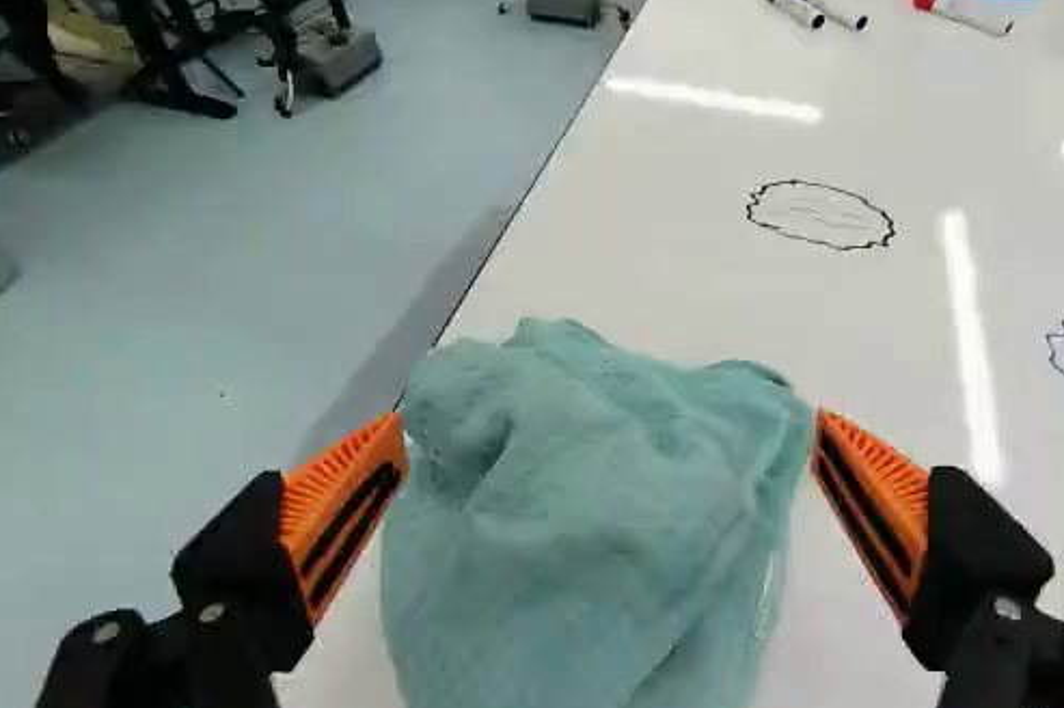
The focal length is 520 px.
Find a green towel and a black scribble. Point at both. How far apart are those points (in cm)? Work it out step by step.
Green towel: pixel (577, 575), depth ≈ 16.1 cm
Black scribble: pixel (819, 216), depth ≈ 37.9 cm
Difference across the image ≈ 22.5 cm
Depth difference = 37.9 - 16.1 = 21.8 cm
Straight-line distance = sqrt(difference across the image^2 + depth difference^2) = sqrt(22.5^2 + 21.8^2) = 31.3 cm
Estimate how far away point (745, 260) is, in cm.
34.9
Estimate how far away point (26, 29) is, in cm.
158.7
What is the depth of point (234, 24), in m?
2.451
